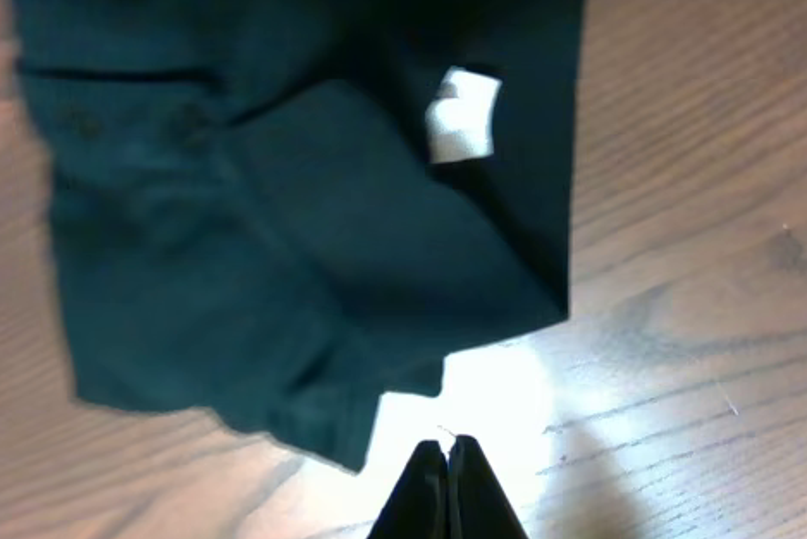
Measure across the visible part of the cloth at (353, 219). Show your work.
True span ≈ 21.8 cm
Edge pixels: (49, 219), (566, 219)
Span in pixels = 566 - 49 = 517 px
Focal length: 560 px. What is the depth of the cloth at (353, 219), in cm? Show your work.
Depth = focal length × true span / span in pixels = 560 × 21.8 / 517 = 23.6 cm
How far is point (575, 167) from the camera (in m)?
0.23
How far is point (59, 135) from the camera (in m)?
0.22
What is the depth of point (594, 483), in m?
0.28
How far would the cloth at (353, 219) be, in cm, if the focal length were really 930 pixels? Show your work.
Depth = focal length × true span / span in pixels = 930 × 21.8 / 517 = 39.2 cm
